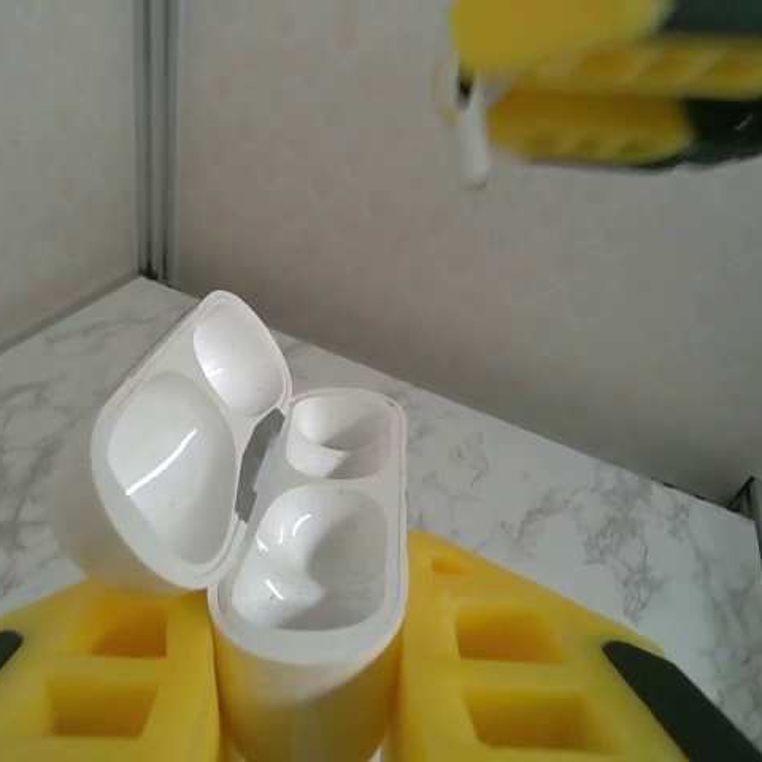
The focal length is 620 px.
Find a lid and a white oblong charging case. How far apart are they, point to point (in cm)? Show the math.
Lid: at (154, 480), depth ~ 6.8 cm
White oblong charging case: at (207, 480), depth ~ 7.7 cm
Offset across the image ~ 0.5 cm
Depth offset = 7.7 - 6.8 = 0.9 cm
Total distance = sqrt(offset across the image**2 + depth offset**2) = sqrt(0.5**2 + 0.9**2) = 1.0 cm
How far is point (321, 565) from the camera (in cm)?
7.5
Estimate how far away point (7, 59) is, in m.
0.529
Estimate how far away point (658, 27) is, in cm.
10.4
